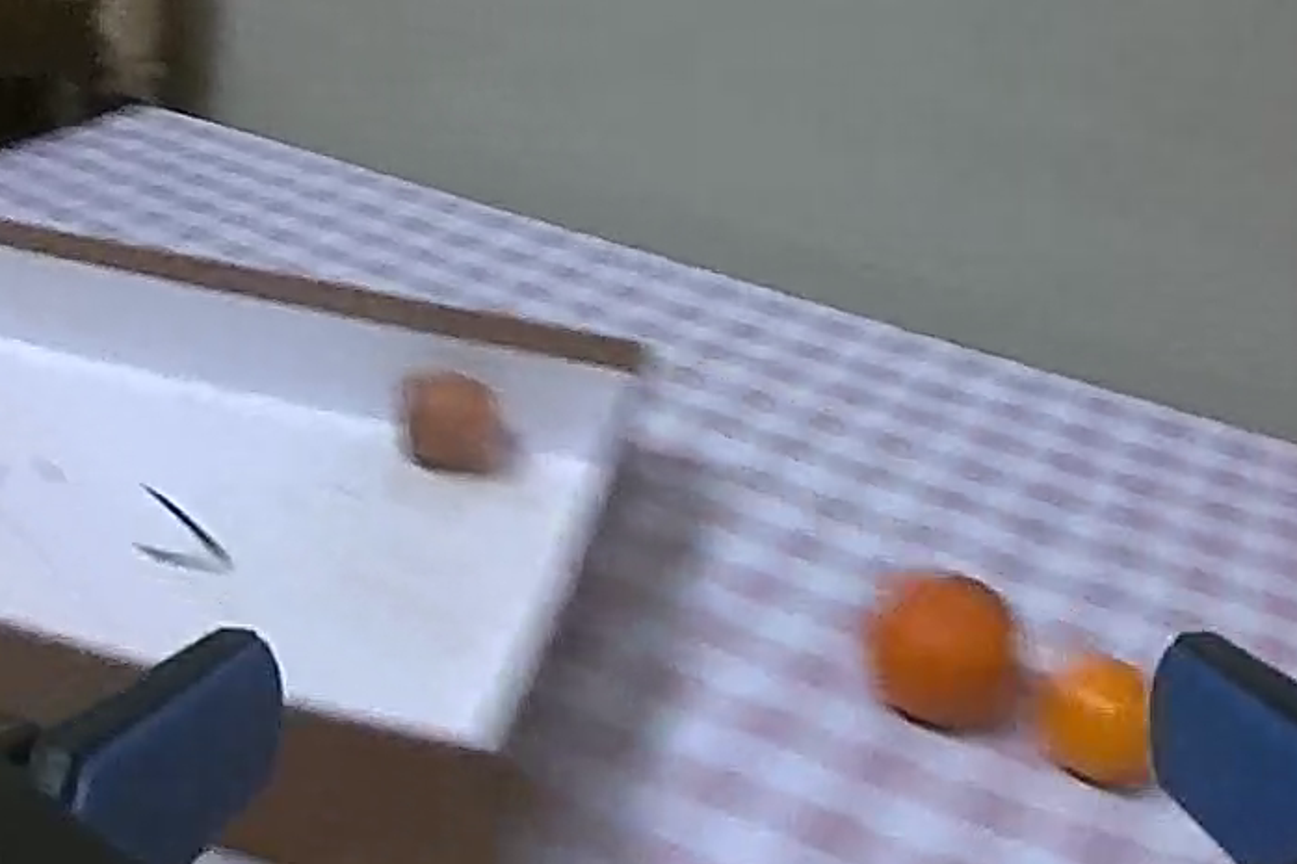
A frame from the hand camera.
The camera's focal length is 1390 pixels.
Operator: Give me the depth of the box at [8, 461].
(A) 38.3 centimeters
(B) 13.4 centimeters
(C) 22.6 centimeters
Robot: A
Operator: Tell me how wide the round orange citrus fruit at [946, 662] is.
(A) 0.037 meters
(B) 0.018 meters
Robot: A
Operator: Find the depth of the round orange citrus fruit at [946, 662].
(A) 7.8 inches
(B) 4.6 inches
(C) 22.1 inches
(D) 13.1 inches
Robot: D
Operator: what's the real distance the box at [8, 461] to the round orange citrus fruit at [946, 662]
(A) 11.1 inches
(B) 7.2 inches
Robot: A
